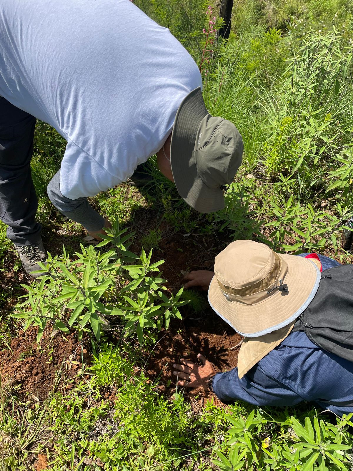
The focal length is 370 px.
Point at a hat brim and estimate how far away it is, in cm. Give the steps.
Location: (187, 157)
Opposite edges: (184, 98), (199, 211)
Size in pixels = √((199 − 184)² + (211 − 98)²) = 114 px
True size ≈ 32.2 cm
Distance = focal length × true size / size in pixels = 370 × 32.2 / 114 = 104.5 cm
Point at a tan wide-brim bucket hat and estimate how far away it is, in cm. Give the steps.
Location: (261, 294)
Opposite edges: (258, 361), (262, 244)
Size in pixels = √((262 − 258)² + (361 − 244)²) = 117 px
True size ≈ 31.0 cm
Distance = focal length × true size / size in pixels = 370 × 31.0 / 117 = 98.0 cm
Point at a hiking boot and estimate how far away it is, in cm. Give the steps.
Location: (32, 258)
Opposite edges: (29, 245), (37, 277)
Size in pixels = √((37 − 29)² + (277 − 245)²) = 33 px
True size ≈ 13.6 cm
Distance = focal length × true size / size in pixels = 370 × 13.6 / 33 = 152.5 cm
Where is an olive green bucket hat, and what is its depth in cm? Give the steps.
Location: (203, 154)
Opposite edges: (196, 88), (209, 211)
Size in pixels = √((209 − 196)² + (211 − 88)²) = 124 px
True size ≈ 34.6 cm
Distance = focal length × true size / size in pixels = 370 × 34.6 / 124 = 103.2 cm
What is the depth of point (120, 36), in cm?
92.6
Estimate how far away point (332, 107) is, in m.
1.817
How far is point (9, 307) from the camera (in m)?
1.507
